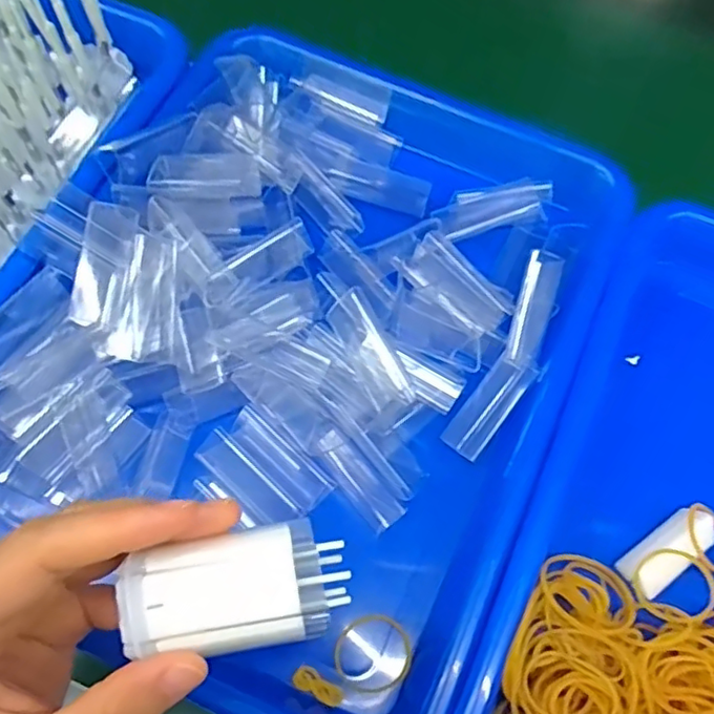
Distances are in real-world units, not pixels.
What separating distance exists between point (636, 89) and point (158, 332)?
5.272 feet

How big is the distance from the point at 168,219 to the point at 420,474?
0.172m

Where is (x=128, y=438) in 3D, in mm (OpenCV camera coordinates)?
(-104, 40, 285)

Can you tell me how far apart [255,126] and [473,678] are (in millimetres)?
293

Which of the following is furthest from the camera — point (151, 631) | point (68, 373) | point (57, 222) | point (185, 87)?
point (185, 87)

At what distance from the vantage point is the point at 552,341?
31.3 cm

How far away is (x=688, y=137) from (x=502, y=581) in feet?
5.059

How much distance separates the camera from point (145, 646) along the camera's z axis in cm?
17.4

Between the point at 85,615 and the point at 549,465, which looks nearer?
the point at 85,615

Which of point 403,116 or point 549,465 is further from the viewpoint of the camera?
point 403,116

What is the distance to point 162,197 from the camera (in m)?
0.325

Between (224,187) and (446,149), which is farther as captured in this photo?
(446,149)

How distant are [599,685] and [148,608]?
0.170 m

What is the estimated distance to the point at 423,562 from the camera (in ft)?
0.906

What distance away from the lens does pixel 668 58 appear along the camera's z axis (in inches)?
63.96

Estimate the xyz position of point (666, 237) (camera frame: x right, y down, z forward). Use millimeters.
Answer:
(157, -56, 339)

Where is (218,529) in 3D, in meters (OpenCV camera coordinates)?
(-0.045, 0.057, 0.195)

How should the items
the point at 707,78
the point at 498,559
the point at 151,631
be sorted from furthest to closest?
the point at 707,78 > the point at 498,559 > the point at 151,631

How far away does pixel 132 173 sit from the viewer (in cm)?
33.2

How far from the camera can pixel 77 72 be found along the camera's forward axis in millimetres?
369

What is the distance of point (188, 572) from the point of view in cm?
18.2

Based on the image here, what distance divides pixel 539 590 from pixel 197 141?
0.898ft

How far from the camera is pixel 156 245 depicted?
0.311 m
